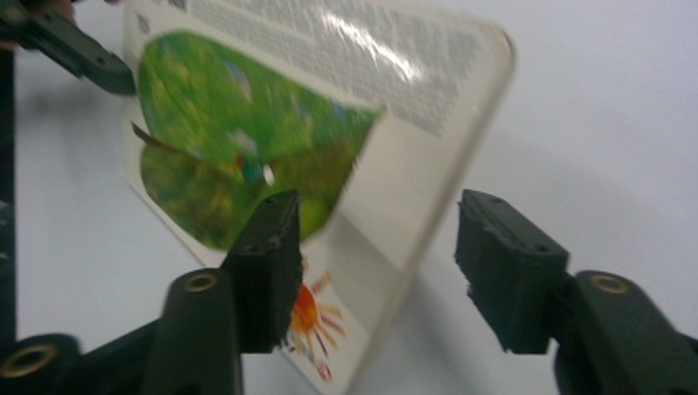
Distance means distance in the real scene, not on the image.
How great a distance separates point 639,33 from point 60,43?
0.943 feet

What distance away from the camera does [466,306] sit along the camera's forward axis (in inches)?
5.47

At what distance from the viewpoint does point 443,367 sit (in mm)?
130

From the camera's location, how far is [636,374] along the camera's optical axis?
0.046 metres

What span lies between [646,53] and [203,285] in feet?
0.766

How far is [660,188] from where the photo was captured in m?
0.146

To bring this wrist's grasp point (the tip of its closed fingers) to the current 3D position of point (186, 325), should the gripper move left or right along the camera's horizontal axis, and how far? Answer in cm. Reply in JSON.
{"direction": "left", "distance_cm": 3.4}

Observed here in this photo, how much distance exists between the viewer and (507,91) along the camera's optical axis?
190mm

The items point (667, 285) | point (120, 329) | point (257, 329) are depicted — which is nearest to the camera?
point (257, 329)

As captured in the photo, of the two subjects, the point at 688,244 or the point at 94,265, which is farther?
the point at 94,265

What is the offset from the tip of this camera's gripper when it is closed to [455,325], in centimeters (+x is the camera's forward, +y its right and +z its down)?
(2.4, 3.2, 4.3)

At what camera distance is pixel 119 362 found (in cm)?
5.6

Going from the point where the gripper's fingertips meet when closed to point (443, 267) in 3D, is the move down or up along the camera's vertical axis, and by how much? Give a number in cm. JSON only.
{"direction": "down", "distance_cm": 2.3}

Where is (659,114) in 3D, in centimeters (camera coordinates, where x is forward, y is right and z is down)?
(16.4, 14.3, -3.8)

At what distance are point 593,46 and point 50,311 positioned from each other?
1.048 ft

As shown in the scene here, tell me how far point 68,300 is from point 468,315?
0.645ft

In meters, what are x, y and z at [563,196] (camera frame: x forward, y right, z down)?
(0.153, 0.093, 0.000)

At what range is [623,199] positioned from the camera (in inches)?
5.78

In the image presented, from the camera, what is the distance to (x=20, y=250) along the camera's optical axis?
211 millimetres

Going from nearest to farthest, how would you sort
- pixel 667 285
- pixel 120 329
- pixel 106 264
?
pixel 667 285, pixel 120 329, pixel 106 264

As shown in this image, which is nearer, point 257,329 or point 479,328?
point 257,329

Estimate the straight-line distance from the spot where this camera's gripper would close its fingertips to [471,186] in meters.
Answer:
0.073

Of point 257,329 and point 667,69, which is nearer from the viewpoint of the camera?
point 257,329

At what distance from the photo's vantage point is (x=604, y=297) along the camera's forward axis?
61 millimetres

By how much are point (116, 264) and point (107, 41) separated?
247 millimetres

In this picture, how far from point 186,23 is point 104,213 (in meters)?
0.125

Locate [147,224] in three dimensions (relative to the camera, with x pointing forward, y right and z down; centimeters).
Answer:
(19.8, -11.2, 1.5)
